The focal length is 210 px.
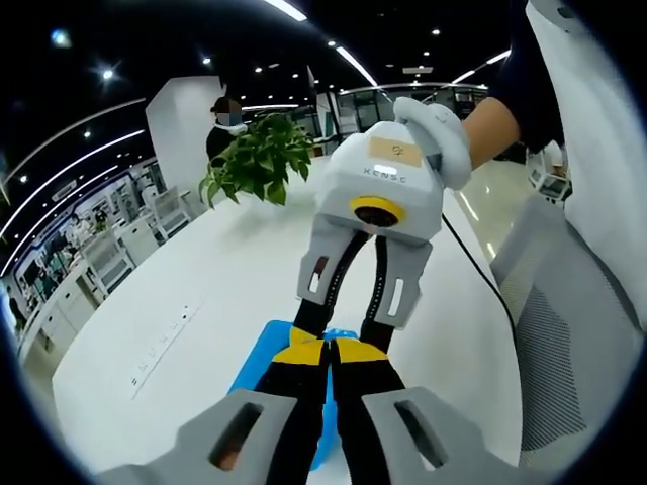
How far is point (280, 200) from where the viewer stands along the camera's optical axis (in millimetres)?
621

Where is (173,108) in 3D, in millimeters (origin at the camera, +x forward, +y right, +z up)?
(1983, -2217, 1945)

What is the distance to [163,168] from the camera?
261.3 cm

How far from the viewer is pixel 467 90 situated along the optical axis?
3.91 meters

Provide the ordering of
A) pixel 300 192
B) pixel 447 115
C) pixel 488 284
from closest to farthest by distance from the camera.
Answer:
pixel 447 115 < pixel 488 284 < pixel 300 192

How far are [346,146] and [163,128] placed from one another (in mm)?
3751

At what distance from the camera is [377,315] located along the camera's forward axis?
0.445ft

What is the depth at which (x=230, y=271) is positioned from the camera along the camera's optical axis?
0.49 m

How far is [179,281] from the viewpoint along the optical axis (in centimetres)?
49.6

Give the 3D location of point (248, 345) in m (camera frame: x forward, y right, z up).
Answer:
(0.295, -0.126, -0.161)

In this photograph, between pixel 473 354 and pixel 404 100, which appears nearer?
pixel 404 100

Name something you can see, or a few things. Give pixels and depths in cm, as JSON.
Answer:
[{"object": "green leafy plant", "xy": [258, 156], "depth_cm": 54.0}]

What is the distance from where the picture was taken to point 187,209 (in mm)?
2411

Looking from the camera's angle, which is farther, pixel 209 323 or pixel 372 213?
pixel 209 323

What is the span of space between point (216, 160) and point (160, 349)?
1.965 feet

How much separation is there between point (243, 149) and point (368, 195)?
0.62 m

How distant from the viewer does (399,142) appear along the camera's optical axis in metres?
0.09

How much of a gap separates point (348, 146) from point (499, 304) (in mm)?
337
